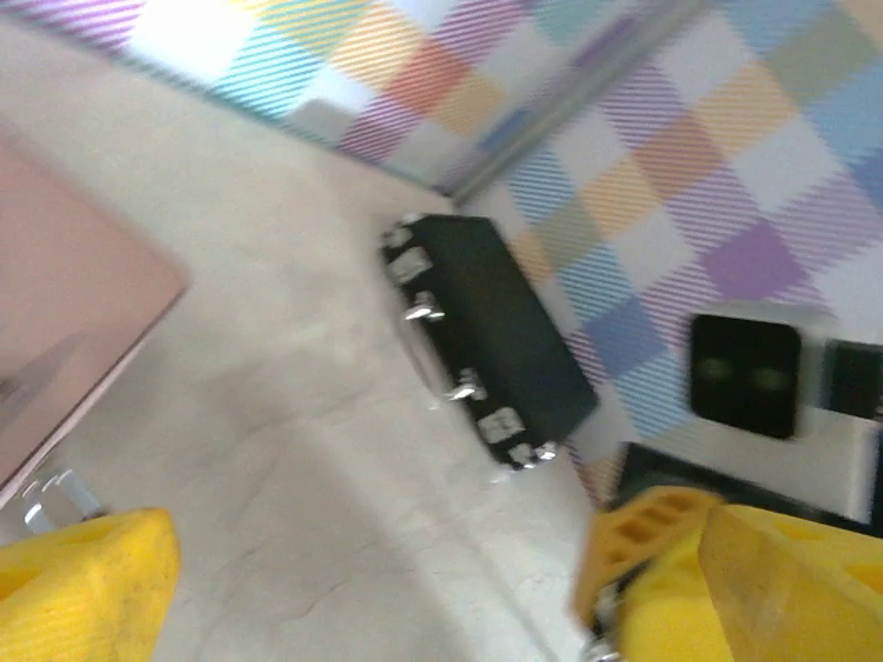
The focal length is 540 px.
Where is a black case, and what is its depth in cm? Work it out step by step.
Pixel: (494, 331)
Endpoints: (417, 215), (554, 443)
Apparent size = √((554 - 417)² + (443 - 215)²) = 266 px
True size ≈ 28.0 cm
Distance = focal length · true size / apparent size = 540 · 28.0 / 266 = 56.8 cm
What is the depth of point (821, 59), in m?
0.615
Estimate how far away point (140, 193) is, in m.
0.411
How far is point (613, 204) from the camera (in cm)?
75.4
